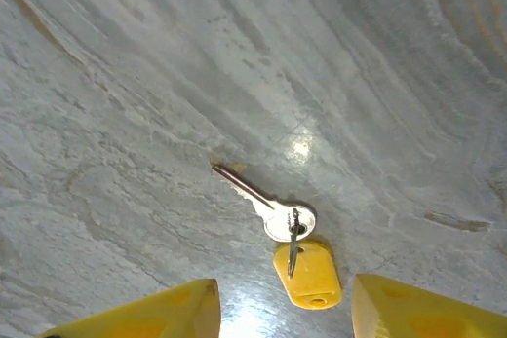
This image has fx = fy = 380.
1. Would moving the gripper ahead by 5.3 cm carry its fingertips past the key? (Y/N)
Y.
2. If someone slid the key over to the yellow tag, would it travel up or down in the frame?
Down.
